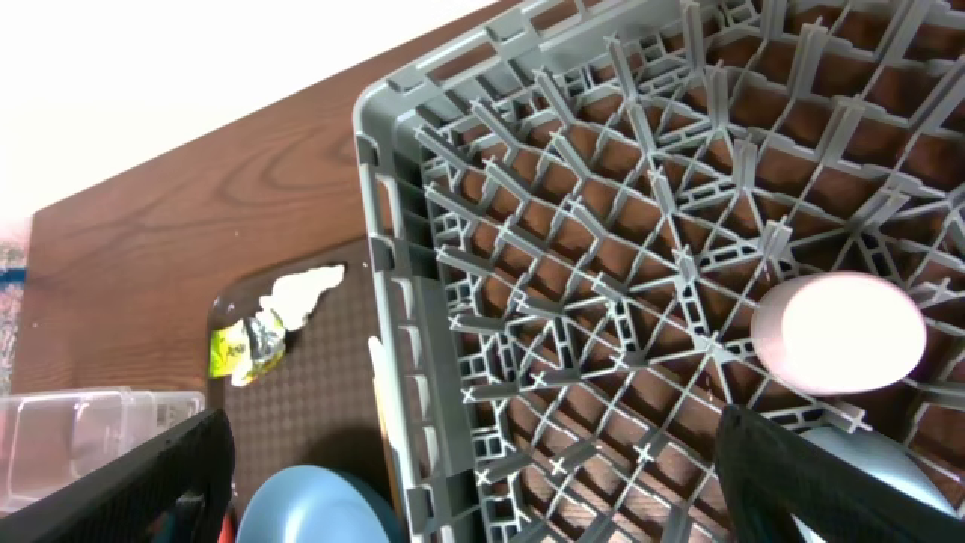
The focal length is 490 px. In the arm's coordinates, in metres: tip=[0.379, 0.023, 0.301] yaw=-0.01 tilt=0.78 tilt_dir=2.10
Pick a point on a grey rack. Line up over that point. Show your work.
Grey rack: at (638, 157)
Where the gripper would land: (665, 396)
Gap right in the image ≈ -0.007 m
Gap up in the image ≈ 0.187 m
Image right, in the arm's axes = (cos(yaw), sin(yaw)) = (cos(-0.01), sin(-0.01)) = (1.000, -0.010)
Image up, in the arm's axes = (-sin(yaw), cos(yaw)) = (0.010, 1.000)
Move = gap right * image right + gap up * image up = -0.007 * (1.000, -0.010) + 0.187 * (0.010, 1.000) = (-0.005, 0.187) m
New position = tip + move = (0.379, 0.023) + (-0.005, 0.187) = (0.374, 0.210) m
Distance to move = sqrt((-0.005)^2 + 0.187^2) = 0.187 m
Lined up to begin with (within 0.02 m)? 0.187 >= 0.02, so no
